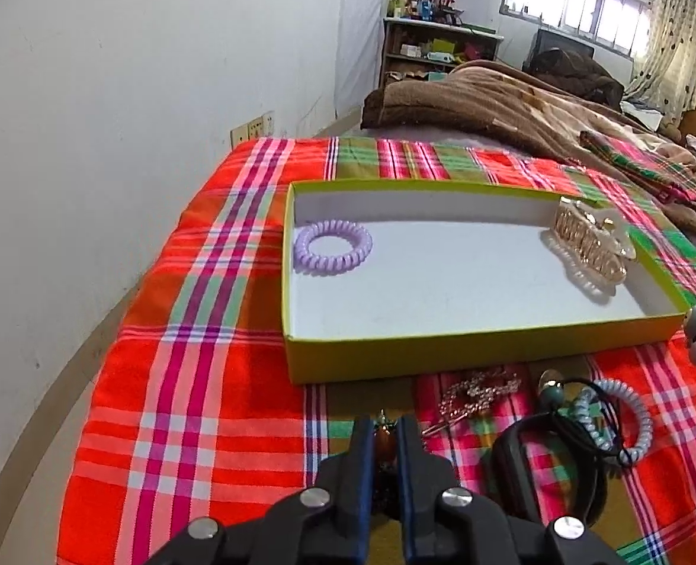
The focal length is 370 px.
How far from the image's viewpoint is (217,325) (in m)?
0.20

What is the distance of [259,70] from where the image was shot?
105.4cm

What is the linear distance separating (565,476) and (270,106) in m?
1.35

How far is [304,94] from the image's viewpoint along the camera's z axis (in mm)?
1385

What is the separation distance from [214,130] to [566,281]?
1033 millimetres

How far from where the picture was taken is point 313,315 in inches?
7.92

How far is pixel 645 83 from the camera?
1592 millimetres

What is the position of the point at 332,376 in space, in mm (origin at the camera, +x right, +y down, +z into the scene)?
(-8, 44, 166)

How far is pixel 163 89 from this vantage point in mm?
726

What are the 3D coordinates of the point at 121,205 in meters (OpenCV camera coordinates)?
(-0.538, -0.198, 0.733)

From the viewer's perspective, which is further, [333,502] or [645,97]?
[645,97]

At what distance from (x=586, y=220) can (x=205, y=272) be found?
0.28 metres

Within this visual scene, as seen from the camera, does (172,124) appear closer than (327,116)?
Yes

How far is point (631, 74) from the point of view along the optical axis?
5.439ft

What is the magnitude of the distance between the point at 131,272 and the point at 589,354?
949mm

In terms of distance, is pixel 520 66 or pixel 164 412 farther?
pixel 520 66

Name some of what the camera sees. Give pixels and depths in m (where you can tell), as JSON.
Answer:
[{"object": "teal bead", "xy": [557, 395], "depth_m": 0.150}, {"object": "pink sparkly hair clip", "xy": [476, 392], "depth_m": 0.162}, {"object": "plaid cloth", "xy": [199, 398], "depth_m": 0.160}, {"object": "black band", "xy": [519, 470]}, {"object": "light blue coil hair tie", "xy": [626, 419]}]

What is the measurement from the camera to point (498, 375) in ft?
0.57
